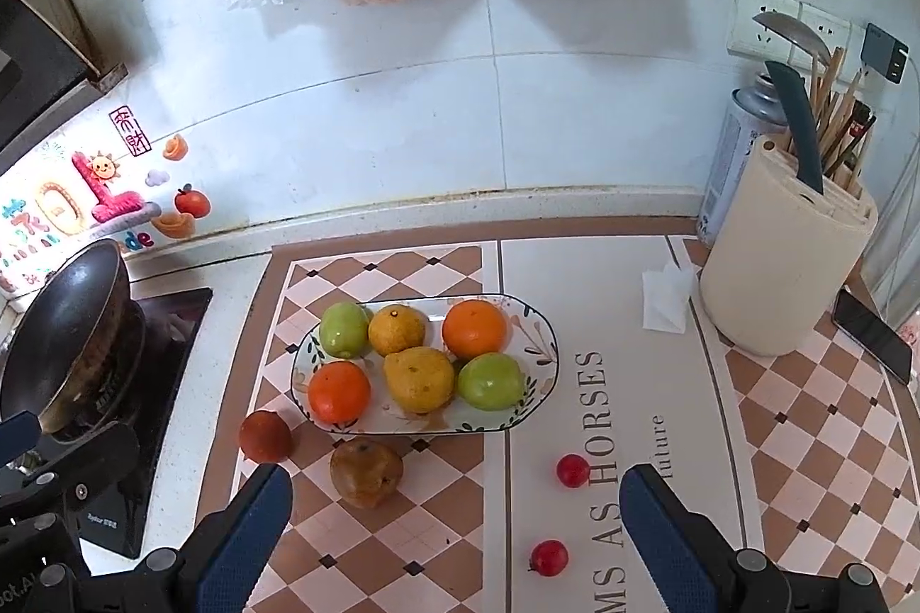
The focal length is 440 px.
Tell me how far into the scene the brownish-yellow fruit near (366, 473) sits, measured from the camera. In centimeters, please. Approximately 35.0 centimeters.
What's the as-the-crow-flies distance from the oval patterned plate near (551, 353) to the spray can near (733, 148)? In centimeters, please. Straight line: 31.7 centimeters.
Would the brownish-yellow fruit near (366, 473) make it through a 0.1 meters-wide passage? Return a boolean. true
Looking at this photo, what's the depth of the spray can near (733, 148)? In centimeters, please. I'd estimate 37.9 centimeters.
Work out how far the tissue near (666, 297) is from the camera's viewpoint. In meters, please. Its depth is about 0.448 meters.
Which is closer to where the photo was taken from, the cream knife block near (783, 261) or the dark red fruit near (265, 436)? I'd say the cream knife block.
